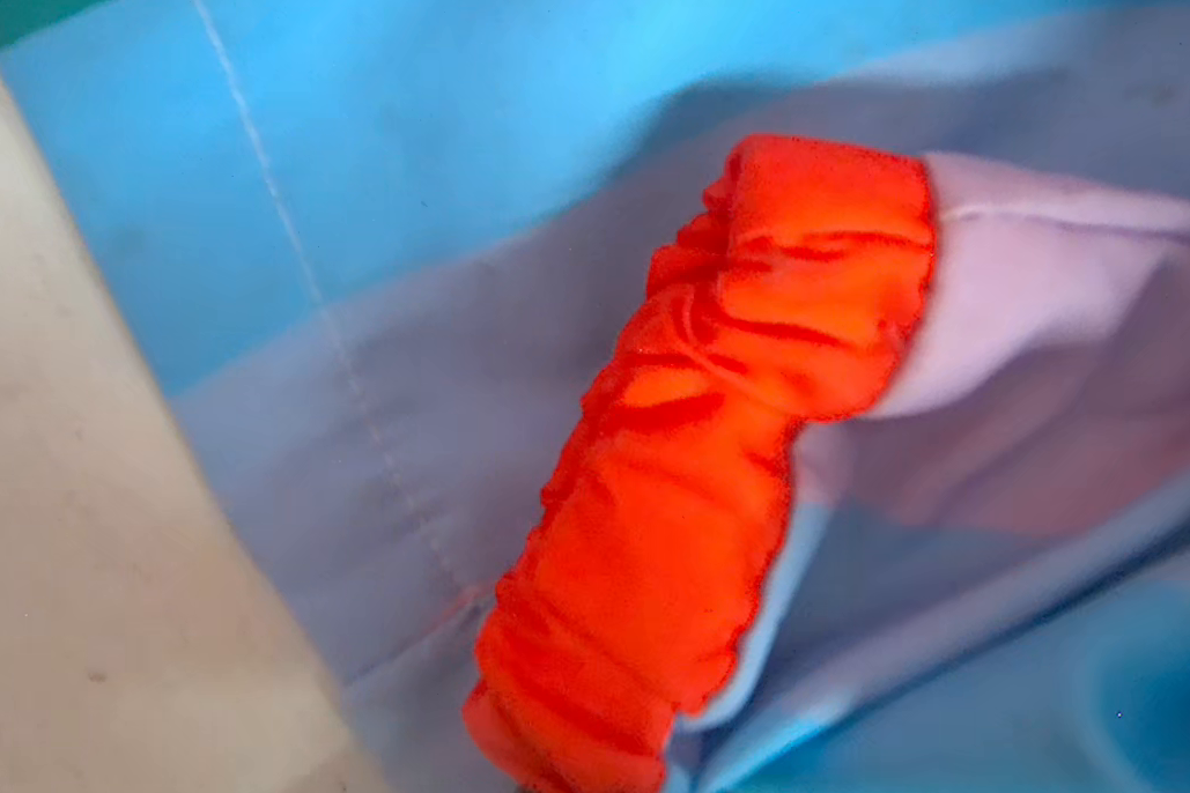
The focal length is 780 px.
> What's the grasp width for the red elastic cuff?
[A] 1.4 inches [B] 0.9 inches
[B] 0.9 inches
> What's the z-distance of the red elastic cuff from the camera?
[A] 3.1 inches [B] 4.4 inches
[A] 3.1 inches
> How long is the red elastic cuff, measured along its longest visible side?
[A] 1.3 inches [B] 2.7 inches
[B] 2.7 inches
